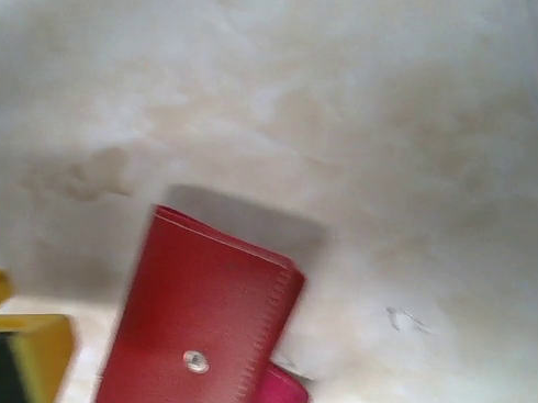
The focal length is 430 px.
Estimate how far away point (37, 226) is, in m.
0.247
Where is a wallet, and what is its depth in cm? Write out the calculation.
Position in the image: (212, 298)
Edge pixels: (118, 329), (306, 392)
Span in pixels = √((306 - 118)² + (392 - 329)²) = 198 px
True span ≈ 8.6 cm
Distance from the camera = focal length · true span / span in pixels = 430 · 8.6 / 198 = 18.7 cm
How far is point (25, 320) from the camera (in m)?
0.152
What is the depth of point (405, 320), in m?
0.157
